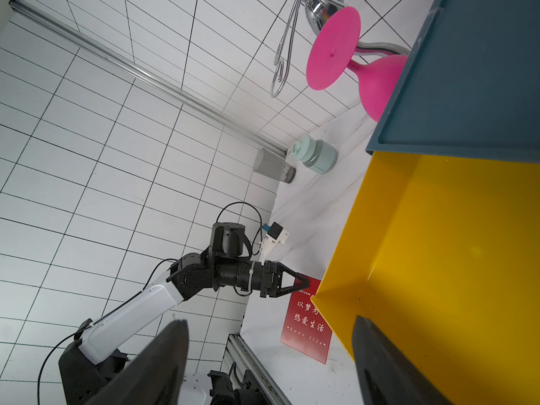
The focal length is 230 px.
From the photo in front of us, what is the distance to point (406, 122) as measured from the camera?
0.607 ft

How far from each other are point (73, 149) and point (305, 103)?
28.76 inches

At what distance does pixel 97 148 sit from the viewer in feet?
2.382

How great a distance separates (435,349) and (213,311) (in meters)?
0.790

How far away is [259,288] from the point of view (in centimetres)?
47.5

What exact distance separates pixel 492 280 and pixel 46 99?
3.416 ft

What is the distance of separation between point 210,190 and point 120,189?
0.300 m

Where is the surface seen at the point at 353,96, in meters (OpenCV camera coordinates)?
(0.230, -0.272, 0.626)

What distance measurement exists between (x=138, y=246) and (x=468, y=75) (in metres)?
0.855

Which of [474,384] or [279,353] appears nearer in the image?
[474,384]

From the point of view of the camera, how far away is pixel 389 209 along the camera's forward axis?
239 mm

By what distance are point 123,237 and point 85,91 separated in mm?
454

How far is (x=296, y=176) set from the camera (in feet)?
2.687

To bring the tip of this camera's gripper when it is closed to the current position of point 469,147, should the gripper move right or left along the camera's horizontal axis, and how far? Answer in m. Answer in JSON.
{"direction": "right", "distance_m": 0.118}

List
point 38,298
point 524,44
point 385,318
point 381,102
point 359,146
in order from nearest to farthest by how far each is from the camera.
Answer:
point 524,44 < point 385,318 < point 381,102 < point 359,146 < point 38,298

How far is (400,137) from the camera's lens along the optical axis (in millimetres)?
186

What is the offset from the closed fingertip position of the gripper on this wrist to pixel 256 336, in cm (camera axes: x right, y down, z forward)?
(-4.2, 33.5, 60.7)

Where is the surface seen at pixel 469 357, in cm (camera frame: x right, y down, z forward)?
(14.7, 10.7, 16.7)

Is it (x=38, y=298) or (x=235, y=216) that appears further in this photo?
(x=235, y=216)

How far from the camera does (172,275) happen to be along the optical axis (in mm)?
447

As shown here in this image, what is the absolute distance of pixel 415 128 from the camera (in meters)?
0.176

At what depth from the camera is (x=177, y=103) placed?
863 mm

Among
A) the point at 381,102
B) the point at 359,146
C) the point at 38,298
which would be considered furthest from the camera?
the point at 38,298

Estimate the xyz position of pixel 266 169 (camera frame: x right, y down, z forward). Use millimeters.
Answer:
(-13, -110, 815)

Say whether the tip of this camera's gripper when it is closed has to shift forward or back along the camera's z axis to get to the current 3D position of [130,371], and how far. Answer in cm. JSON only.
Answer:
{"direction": "back", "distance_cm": 2.9}

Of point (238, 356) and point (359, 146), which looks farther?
point (238, 356)

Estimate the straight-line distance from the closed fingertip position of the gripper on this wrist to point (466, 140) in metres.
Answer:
0.156
